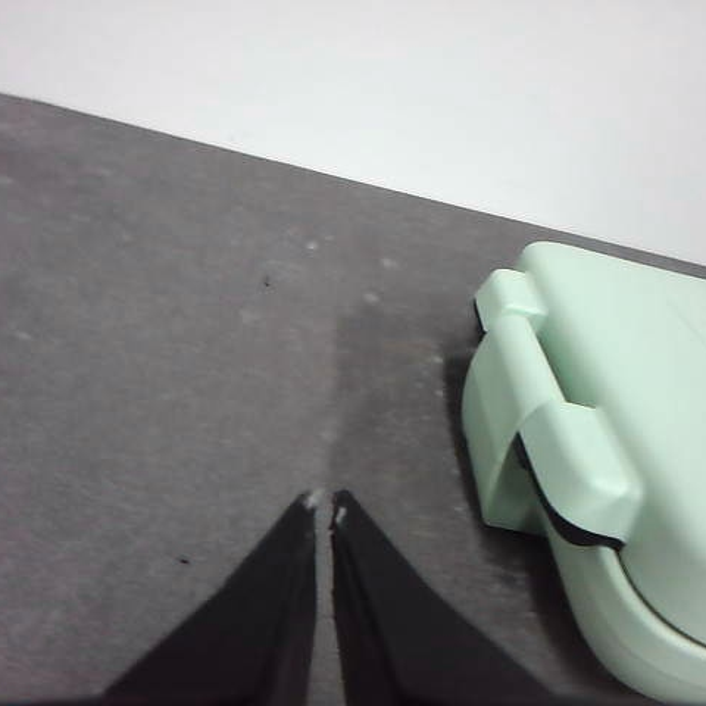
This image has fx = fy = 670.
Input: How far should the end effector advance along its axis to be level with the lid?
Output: 17.5 cm from the fingertips.
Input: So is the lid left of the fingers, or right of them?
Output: Going by the photo, right.
